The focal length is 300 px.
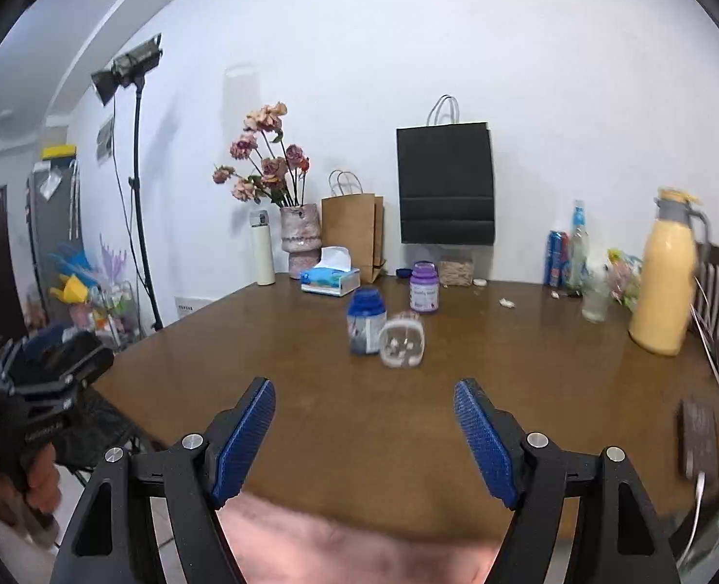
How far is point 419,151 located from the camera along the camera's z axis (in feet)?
2.369

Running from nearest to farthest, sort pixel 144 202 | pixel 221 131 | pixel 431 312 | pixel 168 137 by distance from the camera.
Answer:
pixel 431 312
pixel 221 131
pixel 168 137
pixel 144 202

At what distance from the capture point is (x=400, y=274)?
93.2 centimetres

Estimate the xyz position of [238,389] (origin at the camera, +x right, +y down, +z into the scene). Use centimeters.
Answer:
(-17.9, 14.2, 40.1)

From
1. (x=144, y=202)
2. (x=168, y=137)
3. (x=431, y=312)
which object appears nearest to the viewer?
(x=431, y=312)

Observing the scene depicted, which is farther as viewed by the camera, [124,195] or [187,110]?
[124,195]

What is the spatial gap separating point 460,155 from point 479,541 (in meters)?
0.771

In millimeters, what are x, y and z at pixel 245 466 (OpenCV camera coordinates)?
(-35, 53, 76)

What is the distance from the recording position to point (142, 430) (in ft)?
0.979

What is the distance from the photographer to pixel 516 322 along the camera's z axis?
1.843 ft

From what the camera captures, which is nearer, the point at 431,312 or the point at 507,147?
the point at 431,312

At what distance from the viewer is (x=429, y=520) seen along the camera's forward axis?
194 millimetres

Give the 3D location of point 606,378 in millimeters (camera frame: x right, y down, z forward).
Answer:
(381, 131, 330)

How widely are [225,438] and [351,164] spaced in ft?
3.129

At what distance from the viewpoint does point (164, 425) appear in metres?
0.309

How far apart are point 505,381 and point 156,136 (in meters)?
1.798

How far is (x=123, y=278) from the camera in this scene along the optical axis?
63.08 inches

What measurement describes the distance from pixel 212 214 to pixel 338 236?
2.115 feet

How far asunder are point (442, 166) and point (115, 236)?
2067mm

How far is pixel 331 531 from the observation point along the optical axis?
197 mm

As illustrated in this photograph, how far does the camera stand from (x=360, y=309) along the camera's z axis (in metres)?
0.470

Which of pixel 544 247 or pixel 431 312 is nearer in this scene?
pixel 431 312

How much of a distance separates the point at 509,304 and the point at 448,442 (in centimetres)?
47.0
